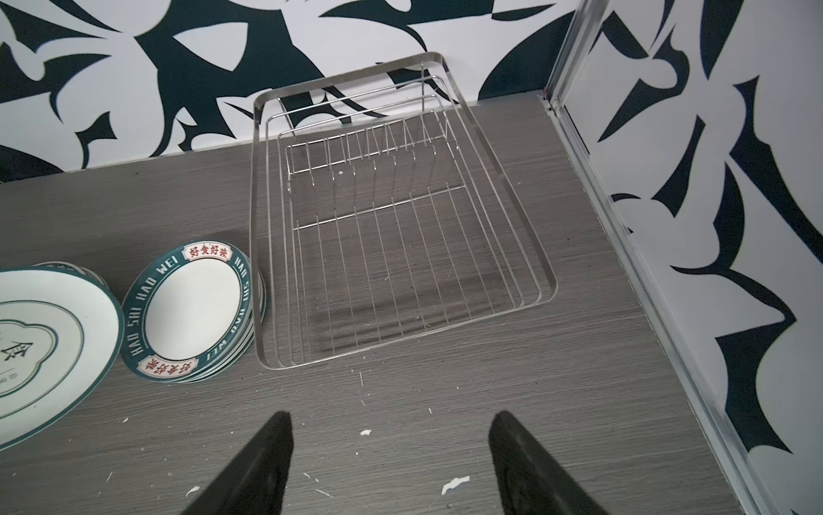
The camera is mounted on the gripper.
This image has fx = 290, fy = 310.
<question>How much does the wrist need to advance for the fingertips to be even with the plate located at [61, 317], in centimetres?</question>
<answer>About 20.6 cm.</answer>
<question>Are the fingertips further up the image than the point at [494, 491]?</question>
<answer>Yes.</answer>
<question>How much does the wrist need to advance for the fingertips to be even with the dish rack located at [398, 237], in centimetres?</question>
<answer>About 36.0 cm.</answer>
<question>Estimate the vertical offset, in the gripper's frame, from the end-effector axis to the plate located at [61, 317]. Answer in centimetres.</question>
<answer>Move the gripper 11.2 cm down.</answer>
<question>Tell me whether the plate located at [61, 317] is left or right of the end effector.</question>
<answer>Left, that's it.</answer>
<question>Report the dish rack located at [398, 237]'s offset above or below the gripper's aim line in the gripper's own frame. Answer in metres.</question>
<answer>It's 0.086 m down.</answer>
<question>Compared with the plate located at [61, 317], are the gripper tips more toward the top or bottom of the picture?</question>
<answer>The gripper tips are nearer the bottom of the picture than the plate located at [61, 317].</answer>
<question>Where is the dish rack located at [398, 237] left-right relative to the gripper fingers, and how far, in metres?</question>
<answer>It's 0.014 m right.</answer>
